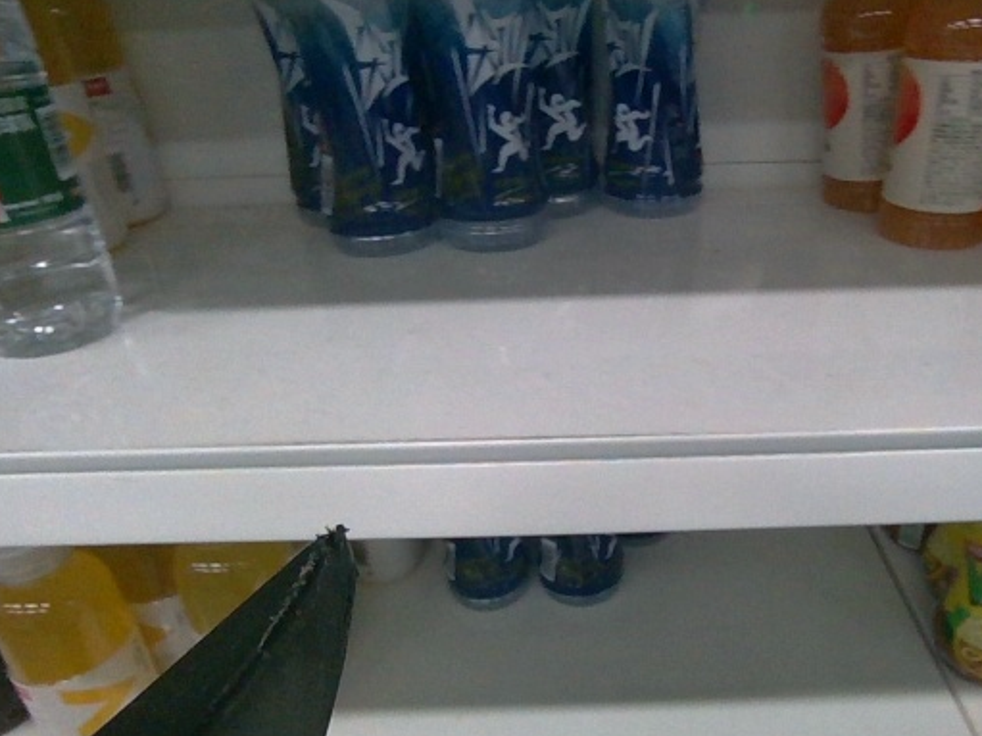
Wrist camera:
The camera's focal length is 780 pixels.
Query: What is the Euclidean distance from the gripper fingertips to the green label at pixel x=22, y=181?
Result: 36.0 cm
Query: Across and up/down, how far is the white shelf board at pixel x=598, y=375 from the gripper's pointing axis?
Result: left 0.6 cm, down 9.5 cm
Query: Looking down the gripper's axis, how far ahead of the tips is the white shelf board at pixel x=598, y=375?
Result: 21.7 cm
